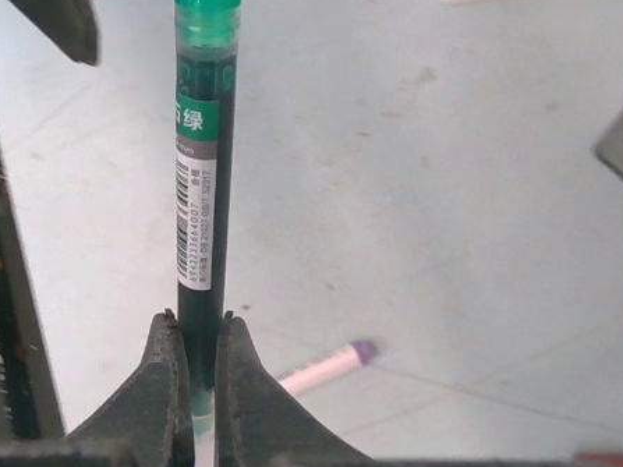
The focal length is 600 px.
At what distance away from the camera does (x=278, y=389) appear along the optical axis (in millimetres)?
97

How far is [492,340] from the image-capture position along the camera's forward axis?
1.068 feet

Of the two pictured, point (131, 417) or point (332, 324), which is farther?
point (332, 324)

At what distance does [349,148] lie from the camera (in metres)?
0.36

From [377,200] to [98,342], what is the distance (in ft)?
0.59

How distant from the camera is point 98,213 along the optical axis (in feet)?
1.17

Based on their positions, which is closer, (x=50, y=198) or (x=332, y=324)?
(x=332, y=324)

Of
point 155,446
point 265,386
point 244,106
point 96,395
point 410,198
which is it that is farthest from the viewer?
point 244,106

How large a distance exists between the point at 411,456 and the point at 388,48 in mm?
373

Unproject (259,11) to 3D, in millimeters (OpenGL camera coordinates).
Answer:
(-35, 144, -397)

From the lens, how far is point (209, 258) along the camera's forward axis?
11.2 centimetres

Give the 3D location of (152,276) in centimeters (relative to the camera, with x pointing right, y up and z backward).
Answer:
(-9.3, -2.5, -34.3)

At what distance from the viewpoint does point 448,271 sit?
338mm

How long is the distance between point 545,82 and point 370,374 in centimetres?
19.5

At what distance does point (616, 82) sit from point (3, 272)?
37.5 centimetres

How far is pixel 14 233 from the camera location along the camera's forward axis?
358mm

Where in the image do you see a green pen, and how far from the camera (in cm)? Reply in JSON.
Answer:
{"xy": [204, 134], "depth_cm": 9.5}

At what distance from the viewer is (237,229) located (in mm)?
350
